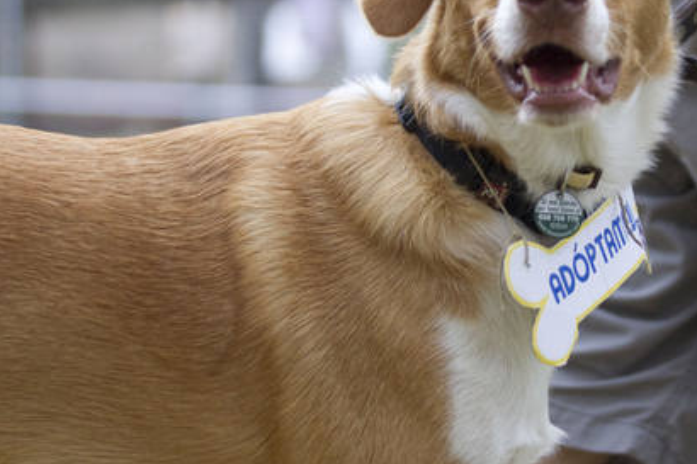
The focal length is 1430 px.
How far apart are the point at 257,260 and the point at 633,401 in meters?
1.04

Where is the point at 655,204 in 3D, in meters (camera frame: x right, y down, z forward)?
(0.65, -0.06, 3.01)

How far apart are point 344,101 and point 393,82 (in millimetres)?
93

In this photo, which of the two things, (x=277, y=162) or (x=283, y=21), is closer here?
(x=277, y=162)

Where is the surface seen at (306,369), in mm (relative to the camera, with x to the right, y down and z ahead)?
(-65, 217, 2261)

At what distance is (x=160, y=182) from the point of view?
7.80 feet

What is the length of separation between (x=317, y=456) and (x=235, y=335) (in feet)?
0.77

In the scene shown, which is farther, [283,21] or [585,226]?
[283,21]

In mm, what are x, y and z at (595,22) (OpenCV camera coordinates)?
(376, -318, 2160)

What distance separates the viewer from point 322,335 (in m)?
2.27

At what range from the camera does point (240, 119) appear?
2519 mm

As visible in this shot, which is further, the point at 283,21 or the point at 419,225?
the point at 283,21

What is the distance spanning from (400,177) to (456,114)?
137mm

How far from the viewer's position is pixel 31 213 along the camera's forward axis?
89.0 inches

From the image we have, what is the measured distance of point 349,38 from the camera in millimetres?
17552

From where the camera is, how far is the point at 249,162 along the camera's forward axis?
2.42 m

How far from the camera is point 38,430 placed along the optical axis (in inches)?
89.9

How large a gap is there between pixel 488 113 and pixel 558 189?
0.59 feet

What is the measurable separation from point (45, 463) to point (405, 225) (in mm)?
686

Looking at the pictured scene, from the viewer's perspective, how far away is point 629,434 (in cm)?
295

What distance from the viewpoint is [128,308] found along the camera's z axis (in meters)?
2.28
